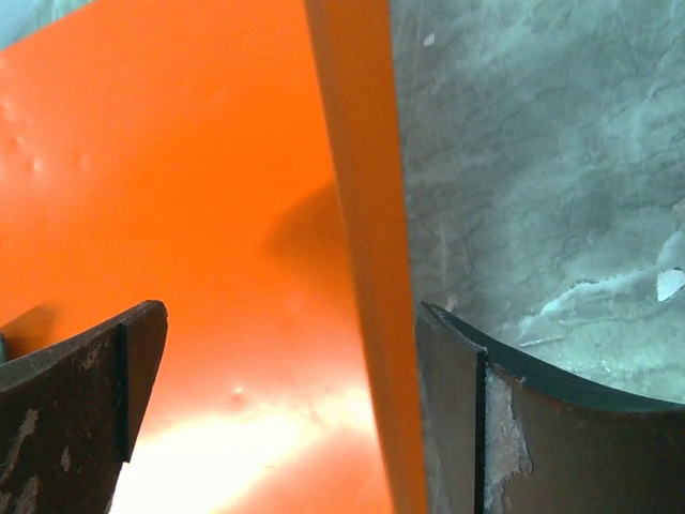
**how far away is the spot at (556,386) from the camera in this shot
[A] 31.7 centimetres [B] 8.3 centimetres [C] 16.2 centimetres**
B

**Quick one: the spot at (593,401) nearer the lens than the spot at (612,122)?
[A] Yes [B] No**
A

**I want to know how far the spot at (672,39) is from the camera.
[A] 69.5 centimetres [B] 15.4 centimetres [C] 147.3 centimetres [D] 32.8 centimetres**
B

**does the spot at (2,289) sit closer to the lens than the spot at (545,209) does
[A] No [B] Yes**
A

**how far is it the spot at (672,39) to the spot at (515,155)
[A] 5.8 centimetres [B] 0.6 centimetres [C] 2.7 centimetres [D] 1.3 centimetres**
A

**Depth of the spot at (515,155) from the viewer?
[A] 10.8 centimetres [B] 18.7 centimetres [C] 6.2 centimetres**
B

